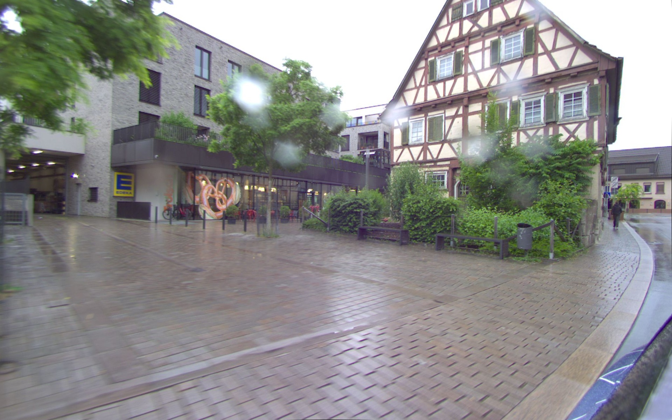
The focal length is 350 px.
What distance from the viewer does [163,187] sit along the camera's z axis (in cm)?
2270

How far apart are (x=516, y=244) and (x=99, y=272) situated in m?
10.3

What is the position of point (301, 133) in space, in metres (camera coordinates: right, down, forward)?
(-1.07, -2.48, 12.30)

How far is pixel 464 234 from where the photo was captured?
11462 mm

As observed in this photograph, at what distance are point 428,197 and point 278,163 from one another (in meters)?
6.64

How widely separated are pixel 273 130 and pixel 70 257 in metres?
6.95

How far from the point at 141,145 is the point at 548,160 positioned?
21.1 meters

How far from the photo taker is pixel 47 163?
32378 mm

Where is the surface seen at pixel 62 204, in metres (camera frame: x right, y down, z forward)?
(-22.85, -0.12, 29.51)

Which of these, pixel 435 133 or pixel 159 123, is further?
pixel 159 123

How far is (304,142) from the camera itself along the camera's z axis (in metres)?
13.7

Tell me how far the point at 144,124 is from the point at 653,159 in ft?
276

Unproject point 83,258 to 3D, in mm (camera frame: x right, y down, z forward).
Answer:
(-5681, 1164, 7971)

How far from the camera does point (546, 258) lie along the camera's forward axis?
9.32 m

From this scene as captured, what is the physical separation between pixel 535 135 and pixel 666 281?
8055 mm

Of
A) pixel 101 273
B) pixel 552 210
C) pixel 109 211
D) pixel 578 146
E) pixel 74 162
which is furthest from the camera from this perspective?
pixel 74 162

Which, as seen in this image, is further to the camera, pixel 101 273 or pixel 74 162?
pixel 74 162

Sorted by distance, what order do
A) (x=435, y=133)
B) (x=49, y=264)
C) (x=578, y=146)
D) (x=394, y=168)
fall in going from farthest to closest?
(x=435, y=133), (x=394, y=168), (x=578, y=146), (x=49, y=264)

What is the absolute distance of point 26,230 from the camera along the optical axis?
13357mm

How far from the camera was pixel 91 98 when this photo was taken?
443 centimetres

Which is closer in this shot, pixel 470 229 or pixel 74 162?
pixel 470 229

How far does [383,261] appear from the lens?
8.49m

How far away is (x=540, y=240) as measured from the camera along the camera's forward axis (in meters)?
10.0
